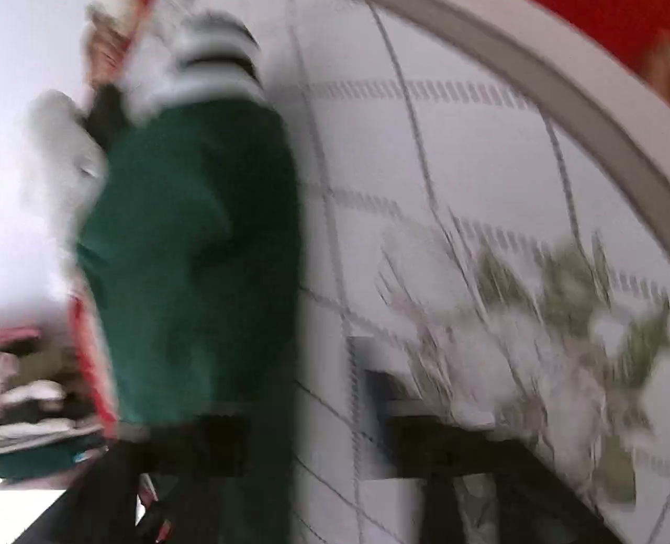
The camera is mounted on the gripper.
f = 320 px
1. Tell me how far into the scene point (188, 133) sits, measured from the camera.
152 mm.
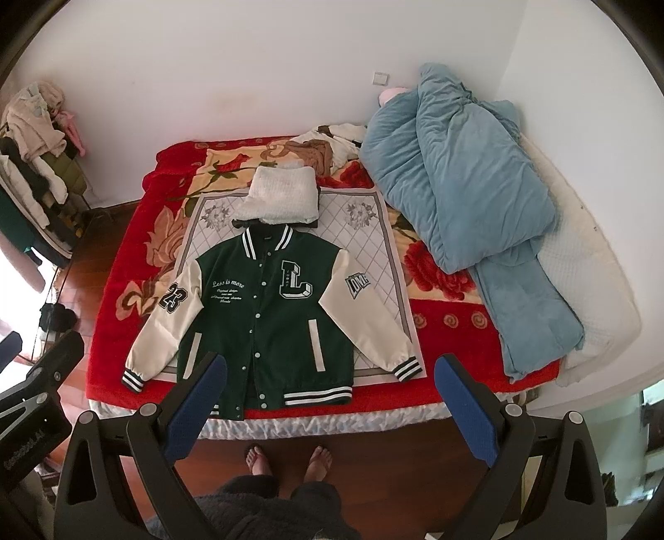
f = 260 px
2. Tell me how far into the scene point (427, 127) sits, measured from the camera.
933 mm.
